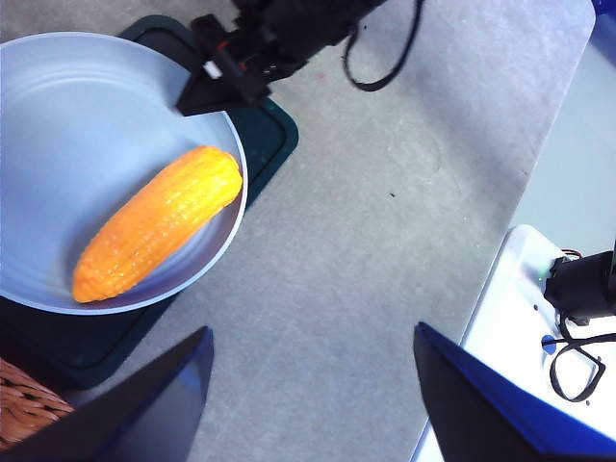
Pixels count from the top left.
Which side of the plate at pixel (x=92, y=124) would you tap to send it toward the middle of the picture, left or right?
Answer: left
Poking the corn at pixel (x=199, y=183) so it moves away from the image's vertical centre line: right or left side?
Answer: right
